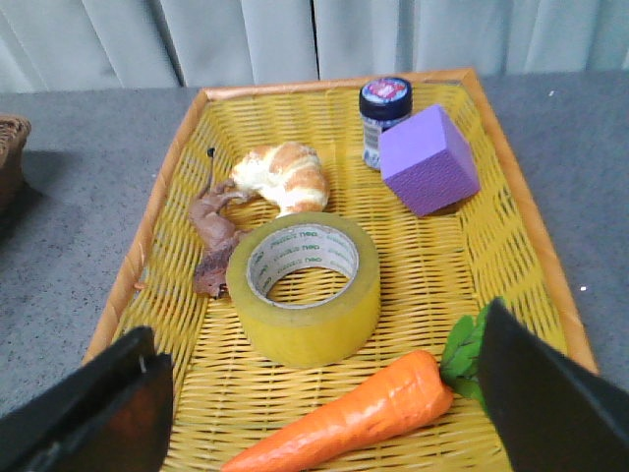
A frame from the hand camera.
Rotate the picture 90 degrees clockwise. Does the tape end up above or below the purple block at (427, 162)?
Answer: above
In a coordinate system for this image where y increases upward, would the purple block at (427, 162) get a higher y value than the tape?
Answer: yes
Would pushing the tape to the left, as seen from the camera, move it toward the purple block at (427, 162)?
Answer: no
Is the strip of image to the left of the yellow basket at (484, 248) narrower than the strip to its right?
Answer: no
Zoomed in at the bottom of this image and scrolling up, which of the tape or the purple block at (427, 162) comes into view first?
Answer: the tape
